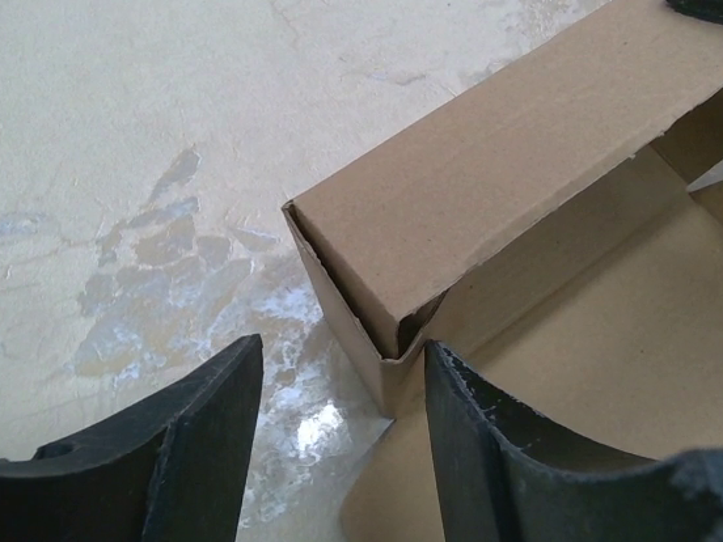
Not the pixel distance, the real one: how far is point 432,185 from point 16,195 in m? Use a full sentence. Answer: The actual distance between point 432,185 and point 16,195 is close to 0.211 metres.
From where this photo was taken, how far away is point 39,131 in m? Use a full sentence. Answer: Point 39,131 lies at roughly 0.255 metres from the camera.
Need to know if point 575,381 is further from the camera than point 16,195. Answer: No.
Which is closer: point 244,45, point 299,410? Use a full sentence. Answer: Of point 244,45 and point 299,410, the camera is closer to point 299,410.
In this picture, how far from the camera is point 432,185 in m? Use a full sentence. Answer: The distance between the lens and point 432,185 is 0.128 metres.
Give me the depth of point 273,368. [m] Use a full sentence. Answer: By my estimate, point 273,368 is 0.208 metres from the camera.
